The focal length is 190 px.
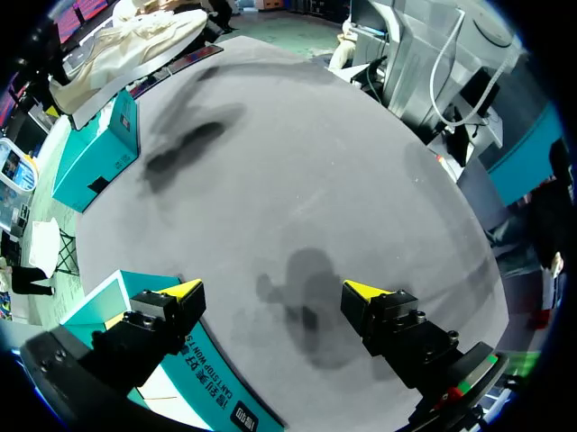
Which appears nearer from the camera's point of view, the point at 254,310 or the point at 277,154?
the point at 254,310

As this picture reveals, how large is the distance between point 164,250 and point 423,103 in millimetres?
945

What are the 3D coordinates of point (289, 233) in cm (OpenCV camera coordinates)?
(1.2, 2.9, 30.7)

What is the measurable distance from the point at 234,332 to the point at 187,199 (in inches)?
10.10

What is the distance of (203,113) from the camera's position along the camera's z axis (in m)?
0.418

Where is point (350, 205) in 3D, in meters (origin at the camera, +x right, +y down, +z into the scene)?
(0.118, -0.017, 0.317)

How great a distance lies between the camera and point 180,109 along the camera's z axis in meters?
0.439

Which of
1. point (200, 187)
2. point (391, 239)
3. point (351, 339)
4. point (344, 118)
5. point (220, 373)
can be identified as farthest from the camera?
point (344, 118)

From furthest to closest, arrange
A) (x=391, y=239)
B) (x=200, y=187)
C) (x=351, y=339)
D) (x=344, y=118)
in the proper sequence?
(x=344, y=118) > (x=200, y=187) > (x=391, y=239) > (x=351, y=339)

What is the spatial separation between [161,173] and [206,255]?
8.93 inches

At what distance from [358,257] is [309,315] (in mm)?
120

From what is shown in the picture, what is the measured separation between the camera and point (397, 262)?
28.0cm

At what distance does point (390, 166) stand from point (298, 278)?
28.7 cm

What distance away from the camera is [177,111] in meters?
0.438

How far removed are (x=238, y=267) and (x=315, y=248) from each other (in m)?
0.128

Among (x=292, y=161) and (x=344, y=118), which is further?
(x=344, y=118)

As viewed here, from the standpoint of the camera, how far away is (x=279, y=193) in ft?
1.086

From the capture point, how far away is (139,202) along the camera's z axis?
0.344 metres

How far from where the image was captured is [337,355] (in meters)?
0.238

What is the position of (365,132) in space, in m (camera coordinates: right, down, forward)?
(0.186, -0.185, 0.369)

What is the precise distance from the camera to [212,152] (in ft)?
1.215

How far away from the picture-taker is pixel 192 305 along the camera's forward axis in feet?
0.276

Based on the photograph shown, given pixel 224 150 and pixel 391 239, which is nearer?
pixel 391 239
